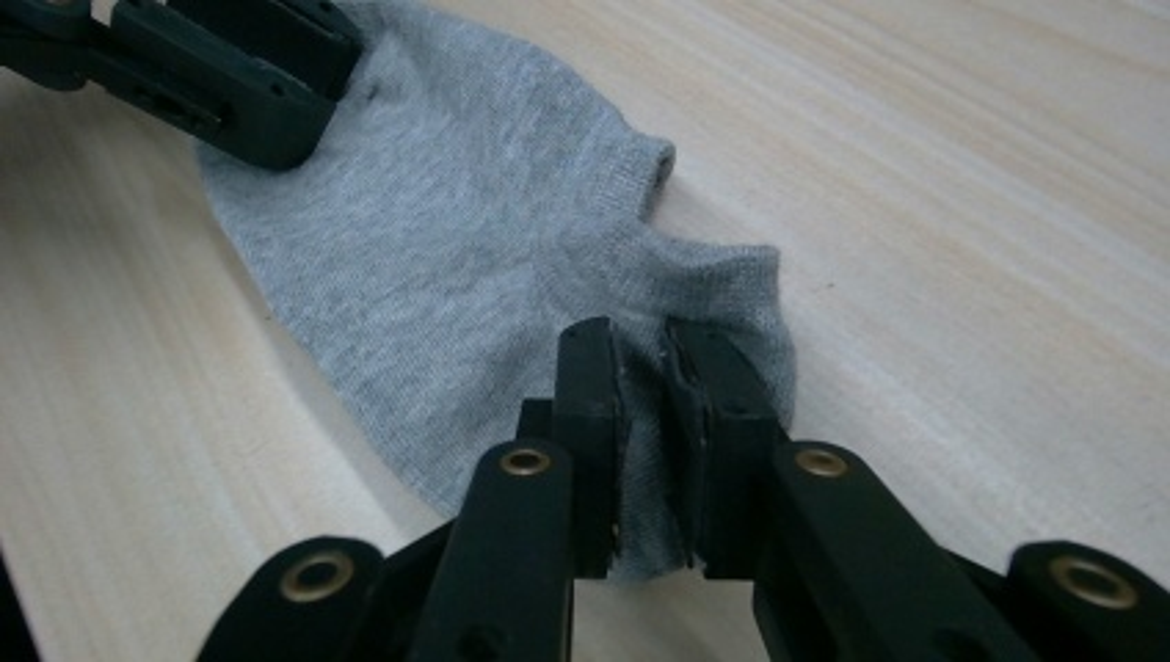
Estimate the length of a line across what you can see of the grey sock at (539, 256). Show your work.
True span ~ 7.4 cm
Edges: (365, 431), (658, 139)
Span in the image = sqrt((658 - 365)**2 + (431 - 139)**2) = 414 px
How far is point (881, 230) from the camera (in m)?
0.128
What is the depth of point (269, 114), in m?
0.143
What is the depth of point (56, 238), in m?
0.160
